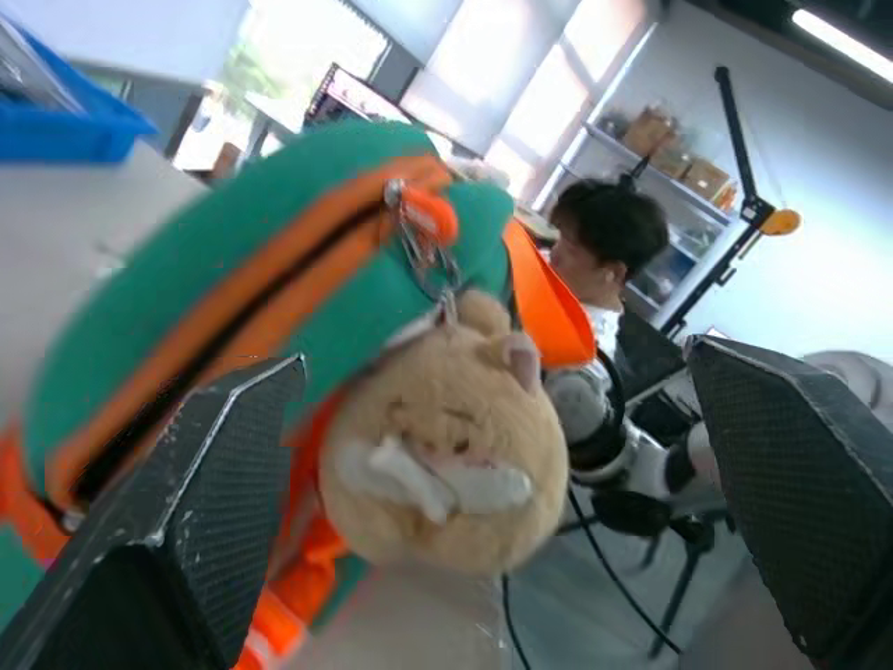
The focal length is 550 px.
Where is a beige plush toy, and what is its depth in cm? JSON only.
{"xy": [444, 464], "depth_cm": 17.7}
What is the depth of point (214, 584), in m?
0.066
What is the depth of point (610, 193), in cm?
93.9
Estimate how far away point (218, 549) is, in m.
0.067
